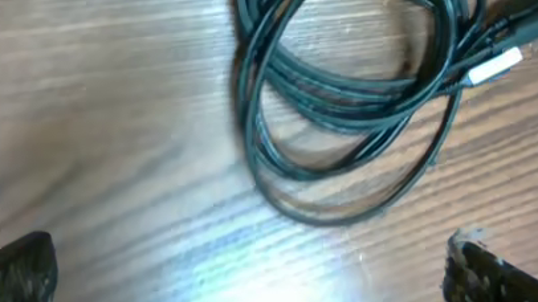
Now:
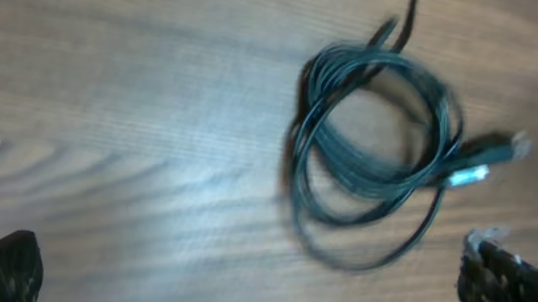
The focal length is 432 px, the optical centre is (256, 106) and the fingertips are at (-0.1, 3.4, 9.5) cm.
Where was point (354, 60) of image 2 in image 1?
out of view
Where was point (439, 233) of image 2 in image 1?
[459, 141]
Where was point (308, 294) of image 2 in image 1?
[303, 257]
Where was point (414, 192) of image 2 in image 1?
[417, 109]
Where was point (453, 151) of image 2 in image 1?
[474, 31]
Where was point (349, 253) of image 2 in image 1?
[343, 196]
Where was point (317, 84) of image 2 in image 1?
out of view
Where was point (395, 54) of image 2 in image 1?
out of view
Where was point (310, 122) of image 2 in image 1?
[257, 53]
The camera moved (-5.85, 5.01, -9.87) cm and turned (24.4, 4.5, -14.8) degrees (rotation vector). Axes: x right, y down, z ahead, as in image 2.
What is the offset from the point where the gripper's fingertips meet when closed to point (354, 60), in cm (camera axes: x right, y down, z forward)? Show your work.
Same point in image 1: out of view, so can't triangulate
Depth by eye: about 30.0 cm
Right of the camera = (x - centre x) * depth / focal length = (354 - 256) * 30.0 / 432 = 6.8 cm
Down from the camera = (y - centre y) * depth / focal length = (60 - 106) * 30.0 / 432 = -3.2 cm
Offset = (right, down, depth) - fingertips = (6.8, -3.2, 30.0) - (-0.1, 3.4, 9.5) = (6.9, -6.6, 20.5) cm
If I closed now, would that point be between the fingertips? no
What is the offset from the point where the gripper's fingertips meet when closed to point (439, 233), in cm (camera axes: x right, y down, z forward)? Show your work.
Same point in image 1: (459, 141)
Lens distortion: small
Corrected for the turn = (459, 141) rotated by (-24.4, -4.5, 14.8) degrees = (405, 396)
Parallax in y = 396 - 233 = 163 px
Pixels from centre = 396 - 106 = 290 px
Depth = (focal length * move down - pixels from centre * move ahead) / parallax = (432 * 5.01 - 290 * (-9.87)) / 163 = (2164.32 - (-2862.3)) / 163 = 5026.62 / 163 = 30.8 cm
Right of the camera = (x - centre x) * depth / focal length = (439 - 256) * 30.8 / 432 = 13.0 cm
Down from the camera = (y - centre y) * depth / focal length = (233 - 106) * 30.8 / 432 = 9.1 cm
Offset = (right, down, depth) - fingertips = (13.0, 9.1, 30.8) - (-0.1, 3.4, 9.5) = (13.1, 5.7, 21.3) cm
If I closed now, would that point be between the fingertips? no
